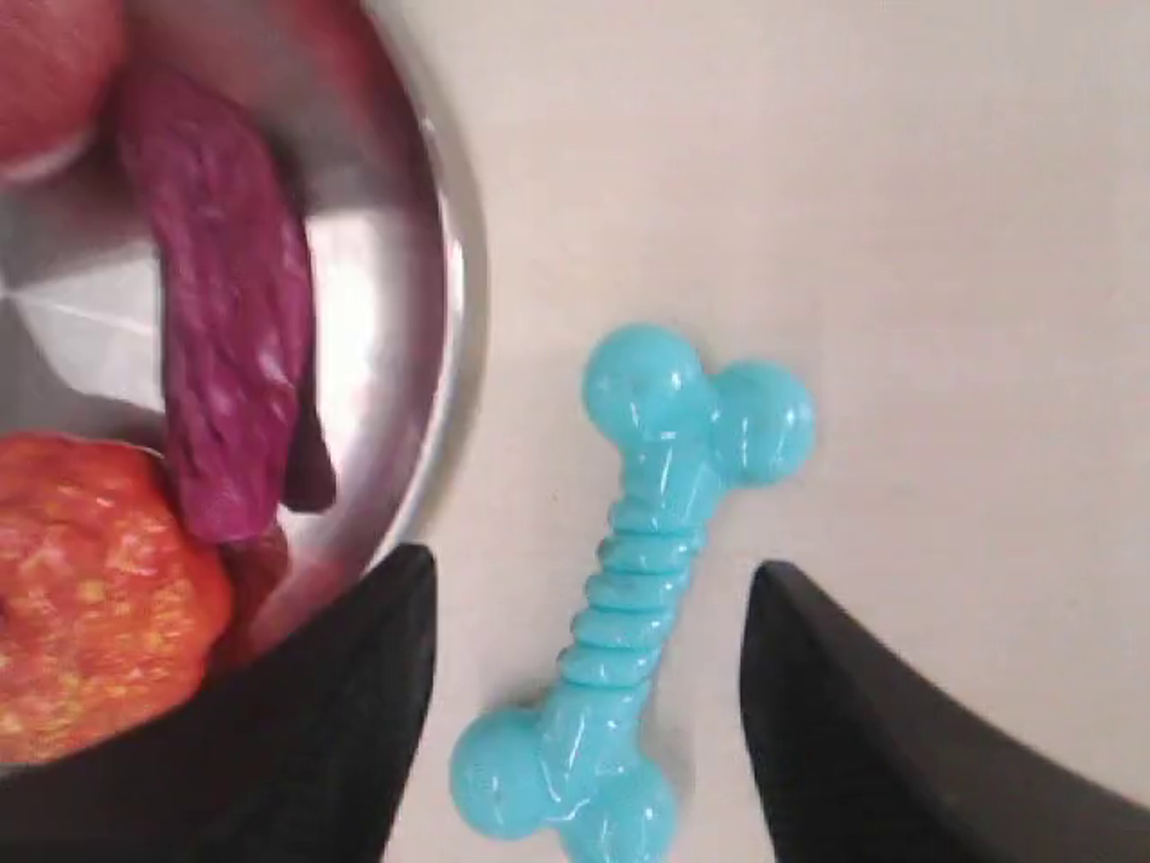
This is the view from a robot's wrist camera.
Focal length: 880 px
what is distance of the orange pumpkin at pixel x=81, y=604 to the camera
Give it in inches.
about 8.0 inches
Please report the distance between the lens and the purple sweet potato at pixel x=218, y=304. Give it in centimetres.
about 21.8 centimetres
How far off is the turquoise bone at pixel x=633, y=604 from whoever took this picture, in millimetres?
about 226 millimetres
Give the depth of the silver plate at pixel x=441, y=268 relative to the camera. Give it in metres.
about 0.244 metres
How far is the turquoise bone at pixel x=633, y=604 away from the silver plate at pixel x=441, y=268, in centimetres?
about 10.4 centimetres
